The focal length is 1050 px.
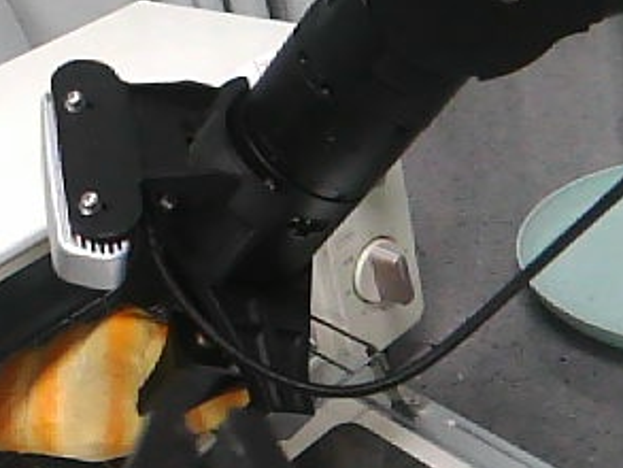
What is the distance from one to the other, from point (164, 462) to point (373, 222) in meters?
0.452

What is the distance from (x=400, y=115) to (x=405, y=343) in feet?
1.053

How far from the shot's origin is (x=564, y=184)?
75.2 cm

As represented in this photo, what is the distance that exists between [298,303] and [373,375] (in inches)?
7.45

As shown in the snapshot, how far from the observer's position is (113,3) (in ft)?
2.550

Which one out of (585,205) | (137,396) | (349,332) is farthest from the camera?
(585,205)

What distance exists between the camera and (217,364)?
393 mm

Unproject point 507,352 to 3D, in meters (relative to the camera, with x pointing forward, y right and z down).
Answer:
(0.612, 0.109, 0.066)

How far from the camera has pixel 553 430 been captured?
556 millimetres

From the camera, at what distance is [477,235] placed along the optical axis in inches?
28.26

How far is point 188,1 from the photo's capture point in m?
0.809

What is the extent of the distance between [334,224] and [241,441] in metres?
0.269

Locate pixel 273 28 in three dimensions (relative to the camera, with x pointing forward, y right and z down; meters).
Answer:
(0.546, -0.020, -0.108)

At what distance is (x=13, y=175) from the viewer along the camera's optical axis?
45.0 cm

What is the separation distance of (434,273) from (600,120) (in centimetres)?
22.0

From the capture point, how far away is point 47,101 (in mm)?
345

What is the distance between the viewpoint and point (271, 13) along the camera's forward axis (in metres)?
0.883

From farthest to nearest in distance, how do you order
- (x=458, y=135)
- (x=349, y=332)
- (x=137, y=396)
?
(x=458, y=135), (x=349, y=332), (x=137, y=396)

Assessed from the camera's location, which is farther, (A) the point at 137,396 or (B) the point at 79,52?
(B) the point at 79,52

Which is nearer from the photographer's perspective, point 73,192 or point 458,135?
point 73,192

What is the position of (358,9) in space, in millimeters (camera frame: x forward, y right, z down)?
(310, 14, -66)

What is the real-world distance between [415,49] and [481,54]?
1.8 cm

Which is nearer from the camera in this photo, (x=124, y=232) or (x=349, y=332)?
(x=124, y=232)
